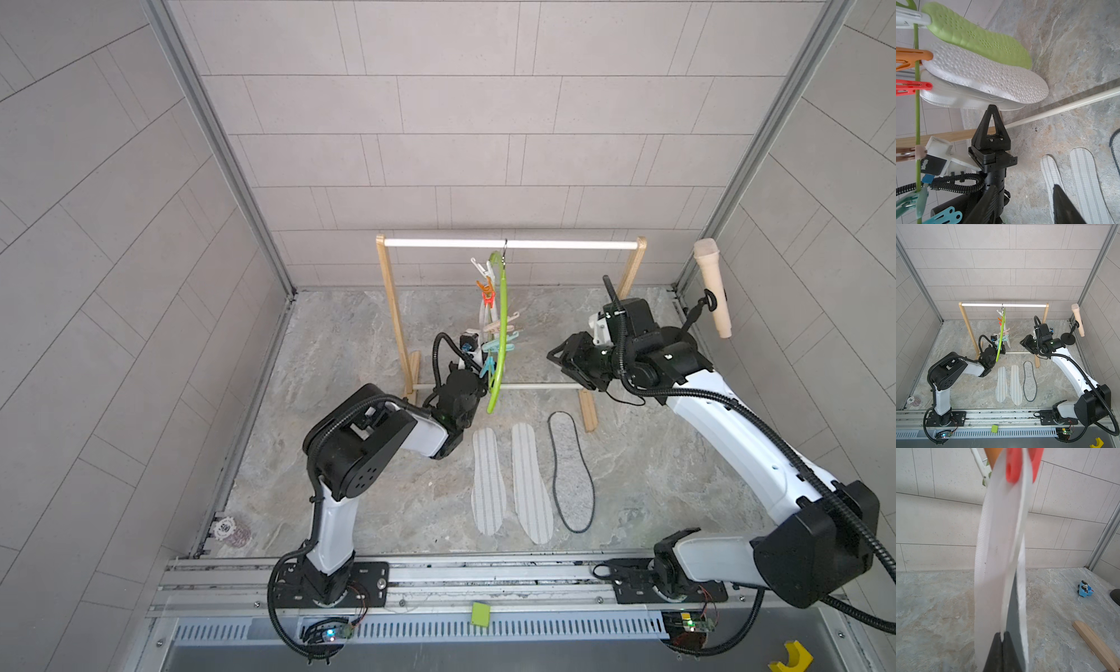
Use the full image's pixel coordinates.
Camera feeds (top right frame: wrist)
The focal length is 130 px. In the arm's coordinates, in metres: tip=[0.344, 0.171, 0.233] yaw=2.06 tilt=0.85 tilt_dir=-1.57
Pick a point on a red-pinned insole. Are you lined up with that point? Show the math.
Red-pinned insole: pixel (949, 97)
Going straight down, the gripper lands at: (1101, 137)
Error right in the picture ≈ -0.145 m
Error up in the picture ≈ 0.069 m
Picture right, in the arm's axes = (cos(yaw), sin(yaw)) = (cos(2.06), sin(2.06)) = (-0.470, 0.883)
Picture up, in the arm's axes = (-sin(yaw), cos(yaw)) = (-0.883, -0.470)
Move = error right × picture right + error up × picture up = -0.145 × (-0.470, 0.883) + 0.069 × (-0.883, -0.470) = (0.007, -0.160) m
Goal = tip + move = (0.344, 0.171) + (0.007, -0.160) = (0.351, 0.011) m
Distance to move = √(0.007² + (-0.160)²) = 0.160 m
Lined up (within 0.02 m)? 0.160 ≥ 0.02, so no
